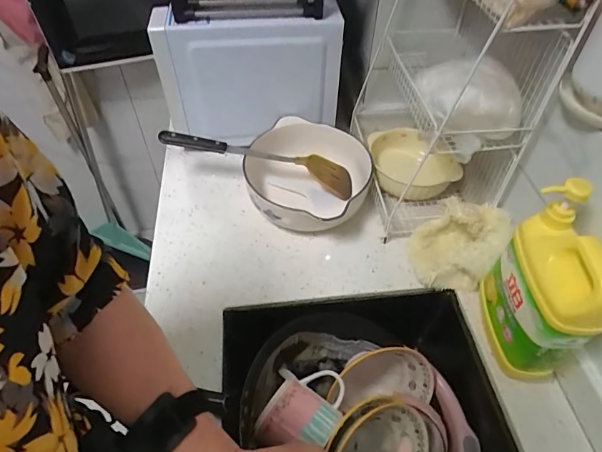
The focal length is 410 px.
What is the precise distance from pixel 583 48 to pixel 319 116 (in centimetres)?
44.6

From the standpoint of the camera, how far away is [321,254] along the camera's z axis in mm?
692

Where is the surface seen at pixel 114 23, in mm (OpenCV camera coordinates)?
(-443, -482, 983)

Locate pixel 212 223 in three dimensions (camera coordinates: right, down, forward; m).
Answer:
(-0.158, -0.004, 0.740)

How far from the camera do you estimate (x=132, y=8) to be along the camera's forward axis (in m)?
0.96

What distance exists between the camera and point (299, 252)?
698 millimetres

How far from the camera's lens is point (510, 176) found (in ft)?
2.09

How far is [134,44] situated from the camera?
0.99 metres

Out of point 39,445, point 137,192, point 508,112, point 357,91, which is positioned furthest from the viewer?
point 137,192

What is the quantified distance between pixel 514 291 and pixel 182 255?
50.0cm

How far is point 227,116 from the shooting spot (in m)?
0.80

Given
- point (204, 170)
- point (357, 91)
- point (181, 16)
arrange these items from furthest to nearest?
point (357, 91) → point (204, 170) → point (181, 16)

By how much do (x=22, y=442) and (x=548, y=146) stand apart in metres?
0.66

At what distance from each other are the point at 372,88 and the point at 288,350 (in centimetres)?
57.8

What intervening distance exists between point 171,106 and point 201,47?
142 millimetres

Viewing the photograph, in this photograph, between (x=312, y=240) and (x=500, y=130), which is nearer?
(x=500, y=130)

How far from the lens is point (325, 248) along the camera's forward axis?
70.3 centimetres

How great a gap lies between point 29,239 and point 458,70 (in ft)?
1.75

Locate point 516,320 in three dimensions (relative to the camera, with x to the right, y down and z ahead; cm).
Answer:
(26.7, 11.6, 51.2)

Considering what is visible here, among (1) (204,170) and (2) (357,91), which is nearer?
(1) (204,170)

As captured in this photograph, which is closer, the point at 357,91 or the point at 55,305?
the point at 55,305

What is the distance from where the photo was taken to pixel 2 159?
0.25 meters

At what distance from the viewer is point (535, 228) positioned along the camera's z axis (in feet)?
1.63
